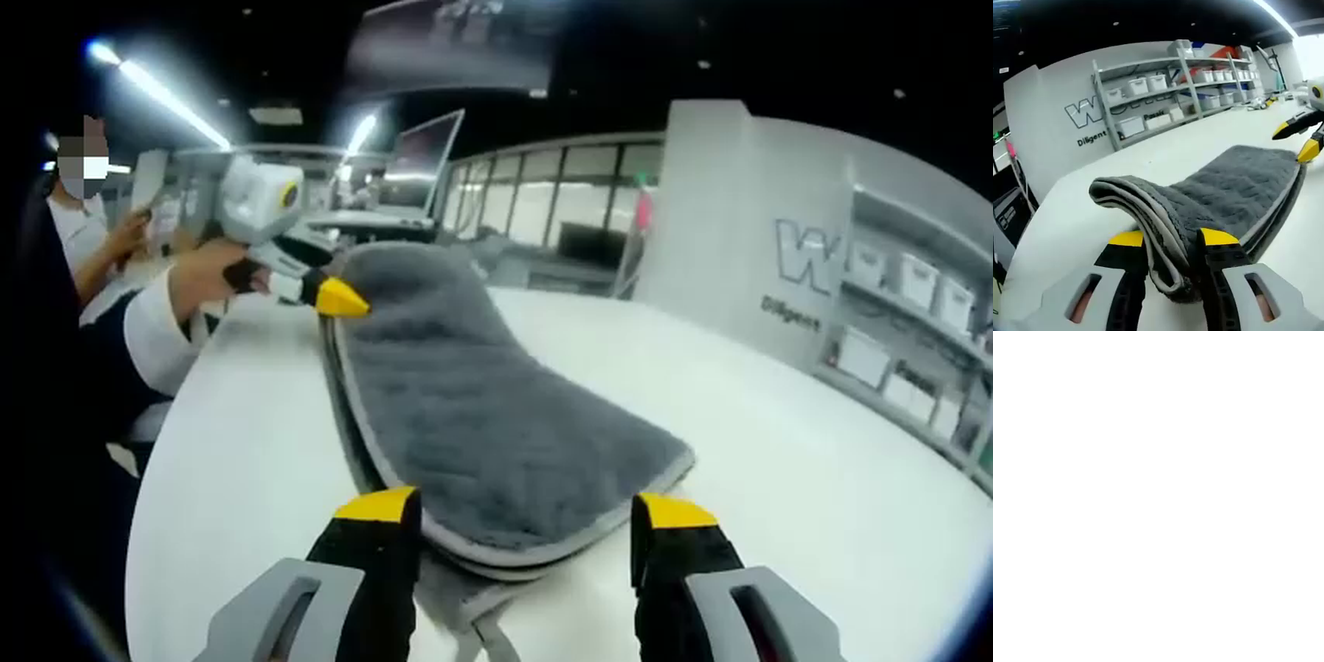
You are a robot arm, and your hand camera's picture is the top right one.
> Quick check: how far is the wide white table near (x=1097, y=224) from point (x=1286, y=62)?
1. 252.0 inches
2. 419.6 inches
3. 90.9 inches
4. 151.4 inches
1
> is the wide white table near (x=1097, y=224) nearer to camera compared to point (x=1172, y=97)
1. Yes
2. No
1
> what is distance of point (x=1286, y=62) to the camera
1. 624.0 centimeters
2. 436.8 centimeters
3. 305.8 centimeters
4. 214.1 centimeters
3
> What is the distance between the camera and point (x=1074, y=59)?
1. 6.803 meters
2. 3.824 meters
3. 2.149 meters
3
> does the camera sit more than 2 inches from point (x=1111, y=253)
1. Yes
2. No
1
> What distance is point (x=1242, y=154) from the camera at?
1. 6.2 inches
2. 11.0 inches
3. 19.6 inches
2
